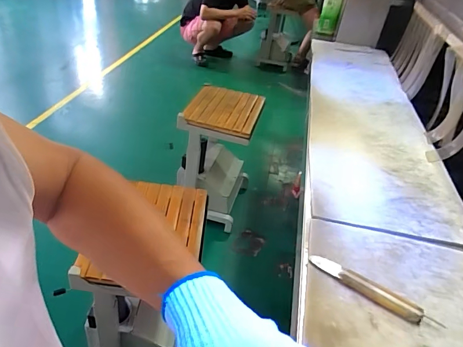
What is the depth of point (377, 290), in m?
0.52
